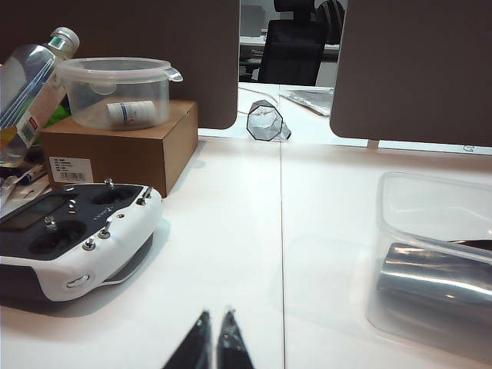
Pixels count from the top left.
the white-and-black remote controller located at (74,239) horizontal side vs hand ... Left
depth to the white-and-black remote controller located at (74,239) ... 30.9 cm
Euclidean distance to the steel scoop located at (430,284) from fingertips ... 30.2 cm
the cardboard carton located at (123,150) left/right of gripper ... Left
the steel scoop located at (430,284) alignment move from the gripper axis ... Right by 17.6 cm, down by 16.4 cm
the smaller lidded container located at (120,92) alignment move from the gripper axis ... Left by 17.1 cm, down by 3.9 cm
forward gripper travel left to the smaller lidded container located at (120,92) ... 40.3 cm
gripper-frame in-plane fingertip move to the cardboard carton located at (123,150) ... Left by 16.9 cm, down by 10.8 cm
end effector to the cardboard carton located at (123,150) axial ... 37.1 cm
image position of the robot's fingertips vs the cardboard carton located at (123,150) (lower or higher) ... Lower
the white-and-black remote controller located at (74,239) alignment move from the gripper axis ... Left by 15.0 cm, down by 11.2 cm
